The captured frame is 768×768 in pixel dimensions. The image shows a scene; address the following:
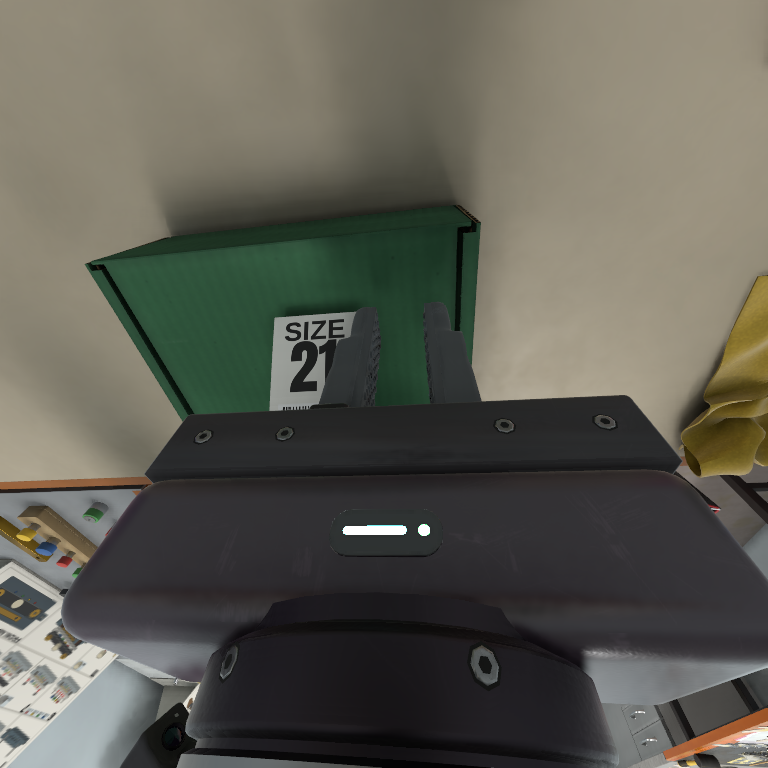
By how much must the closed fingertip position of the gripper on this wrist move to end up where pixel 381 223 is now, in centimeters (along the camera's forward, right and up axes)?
(2.9, -1.0, 6.5)

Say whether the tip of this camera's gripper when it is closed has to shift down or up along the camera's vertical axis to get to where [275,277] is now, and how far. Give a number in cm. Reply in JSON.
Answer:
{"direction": "up", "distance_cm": 3.2}

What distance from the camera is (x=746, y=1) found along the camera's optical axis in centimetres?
17.3

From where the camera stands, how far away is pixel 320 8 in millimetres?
183

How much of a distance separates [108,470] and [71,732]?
3.462ft

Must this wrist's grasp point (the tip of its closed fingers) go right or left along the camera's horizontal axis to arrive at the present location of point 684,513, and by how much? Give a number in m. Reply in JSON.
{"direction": "right", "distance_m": 0.039}

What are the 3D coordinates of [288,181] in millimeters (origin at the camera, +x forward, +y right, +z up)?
(232, -70, 148)

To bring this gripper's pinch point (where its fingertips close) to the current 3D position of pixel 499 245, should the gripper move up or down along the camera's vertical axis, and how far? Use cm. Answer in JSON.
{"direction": "up", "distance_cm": 7.8}

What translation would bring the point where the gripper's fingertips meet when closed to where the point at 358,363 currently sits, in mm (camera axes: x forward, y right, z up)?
(-42, -18, -23)

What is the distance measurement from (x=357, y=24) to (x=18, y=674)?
120.6cm

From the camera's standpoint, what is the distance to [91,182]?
0.24 meters

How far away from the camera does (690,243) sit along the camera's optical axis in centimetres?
24.1

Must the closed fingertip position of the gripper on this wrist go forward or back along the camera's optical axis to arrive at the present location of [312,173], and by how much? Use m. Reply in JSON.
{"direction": "forward", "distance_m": 0.068}

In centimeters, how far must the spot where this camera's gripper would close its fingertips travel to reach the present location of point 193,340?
14.9

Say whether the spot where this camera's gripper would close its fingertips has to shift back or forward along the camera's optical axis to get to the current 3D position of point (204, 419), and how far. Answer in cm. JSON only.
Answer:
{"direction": "back", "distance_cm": 7.8}

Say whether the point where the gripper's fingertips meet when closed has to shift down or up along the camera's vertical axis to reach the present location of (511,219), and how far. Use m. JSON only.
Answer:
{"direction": "up", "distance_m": 0.092}

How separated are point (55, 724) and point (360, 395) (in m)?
1.44

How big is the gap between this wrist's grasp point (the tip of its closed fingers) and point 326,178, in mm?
145

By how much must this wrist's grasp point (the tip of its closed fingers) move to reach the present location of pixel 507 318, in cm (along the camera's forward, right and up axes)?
(12.3, 10.1, 2.7)

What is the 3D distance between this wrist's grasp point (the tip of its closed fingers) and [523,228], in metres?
0.15
